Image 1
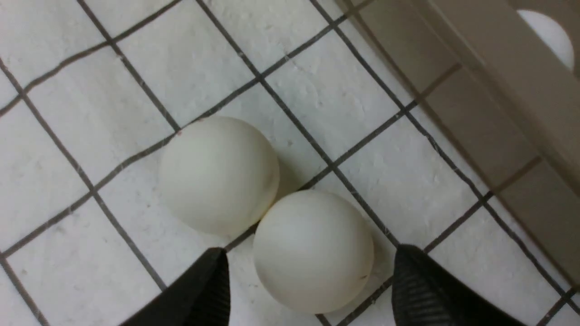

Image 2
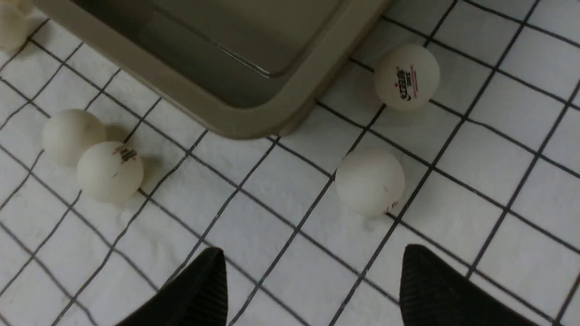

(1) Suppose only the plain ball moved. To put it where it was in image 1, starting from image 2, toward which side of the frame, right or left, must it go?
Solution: left
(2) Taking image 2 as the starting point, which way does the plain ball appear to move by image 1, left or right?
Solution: left
